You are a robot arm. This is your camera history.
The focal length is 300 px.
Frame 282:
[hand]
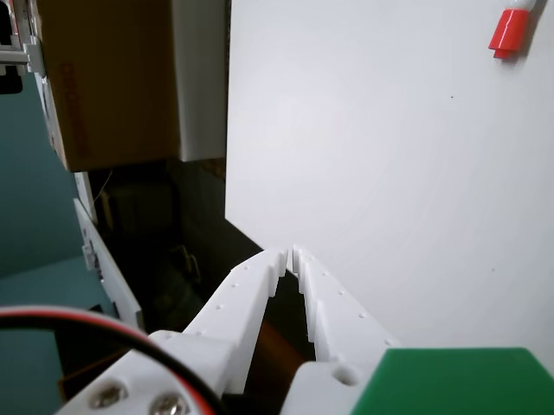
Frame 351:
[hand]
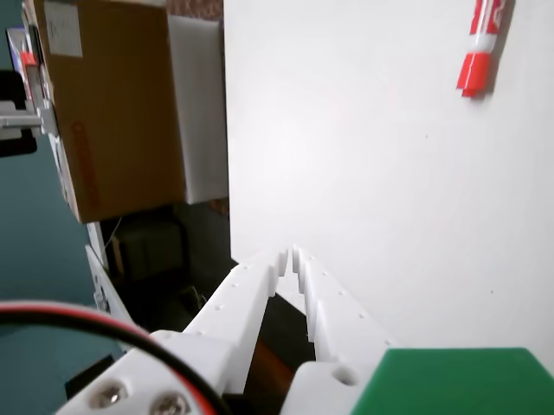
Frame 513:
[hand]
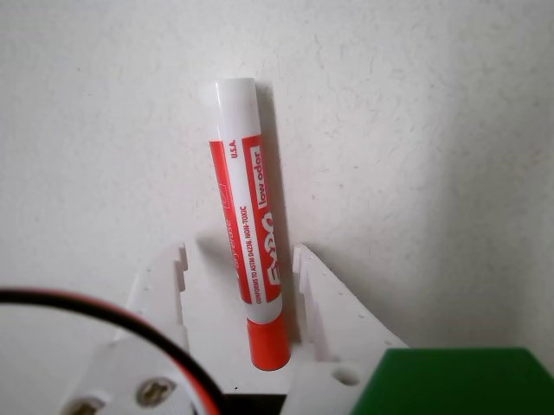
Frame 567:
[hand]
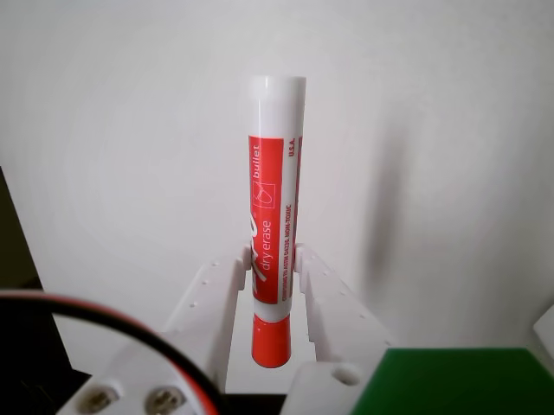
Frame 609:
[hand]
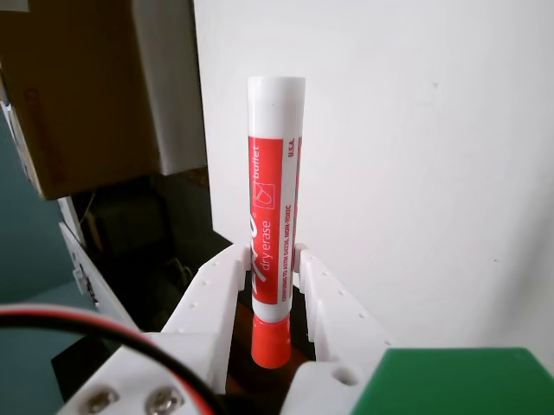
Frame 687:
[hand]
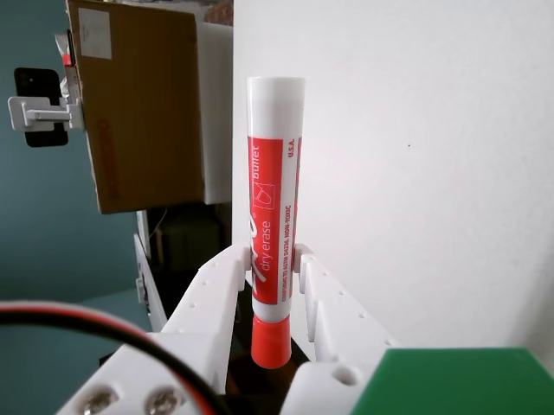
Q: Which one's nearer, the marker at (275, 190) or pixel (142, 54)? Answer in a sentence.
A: The marker at (275, 190) is closer to the camera.
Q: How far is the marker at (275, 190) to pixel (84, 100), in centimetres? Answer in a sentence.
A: It's about 66.7 cm.
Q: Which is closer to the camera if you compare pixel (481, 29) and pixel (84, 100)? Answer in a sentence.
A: Pixel (481, 29) is in front.
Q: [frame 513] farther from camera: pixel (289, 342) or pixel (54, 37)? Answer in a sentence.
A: I'd go with pixel (289, 342).
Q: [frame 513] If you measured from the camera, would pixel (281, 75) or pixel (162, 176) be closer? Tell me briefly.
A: Pixel (281, 75), I think.
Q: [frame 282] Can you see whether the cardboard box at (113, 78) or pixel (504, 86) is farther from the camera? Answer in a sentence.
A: The cardboard box at (113, 78), it's more distant.
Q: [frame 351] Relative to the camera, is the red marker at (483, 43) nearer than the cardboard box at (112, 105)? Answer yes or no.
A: yes
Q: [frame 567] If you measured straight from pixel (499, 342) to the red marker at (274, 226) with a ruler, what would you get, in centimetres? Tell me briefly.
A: Roughly 21.8 cm in a straight line.
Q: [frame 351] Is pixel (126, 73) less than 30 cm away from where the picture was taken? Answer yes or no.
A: no
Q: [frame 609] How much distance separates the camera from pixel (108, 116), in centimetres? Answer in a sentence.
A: I'd say 63.4 cm.
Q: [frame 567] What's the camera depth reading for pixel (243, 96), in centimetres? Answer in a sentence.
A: It's about 22.5 cm away.
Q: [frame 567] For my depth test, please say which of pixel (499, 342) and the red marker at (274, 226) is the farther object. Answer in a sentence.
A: It's pixel (499, 342).
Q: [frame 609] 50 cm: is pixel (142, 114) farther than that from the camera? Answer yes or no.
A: yes
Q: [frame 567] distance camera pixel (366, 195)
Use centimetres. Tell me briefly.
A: Roughly 22.2 cm.
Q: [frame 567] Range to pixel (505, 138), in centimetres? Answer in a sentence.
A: It's 18.4 cm away.
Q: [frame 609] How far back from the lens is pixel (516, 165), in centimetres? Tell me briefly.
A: Approximately 20.1 cm.
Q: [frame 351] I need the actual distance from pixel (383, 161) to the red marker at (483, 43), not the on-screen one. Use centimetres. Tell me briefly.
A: ~11.9 cm
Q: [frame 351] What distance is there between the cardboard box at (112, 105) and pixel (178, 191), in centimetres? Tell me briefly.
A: Somewhere around 24.8 cm.
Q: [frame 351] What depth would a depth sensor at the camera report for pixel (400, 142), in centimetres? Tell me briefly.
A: 27.5 cm, roughly.
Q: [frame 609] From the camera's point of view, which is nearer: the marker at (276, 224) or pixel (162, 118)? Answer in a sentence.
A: The marker at (276, 224) is closer to the camera.
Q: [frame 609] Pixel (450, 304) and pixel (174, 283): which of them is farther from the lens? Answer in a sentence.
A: Pixel (174, 283) is more distant.
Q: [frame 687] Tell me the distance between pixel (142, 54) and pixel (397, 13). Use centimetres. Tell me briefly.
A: 59.4 cm or so.
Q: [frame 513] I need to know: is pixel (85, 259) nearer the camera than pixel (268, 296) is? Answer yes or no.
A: no
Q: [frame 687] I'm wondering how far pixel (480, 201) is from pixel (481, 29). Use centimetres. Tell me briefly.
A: Approximately 9.2 cm.
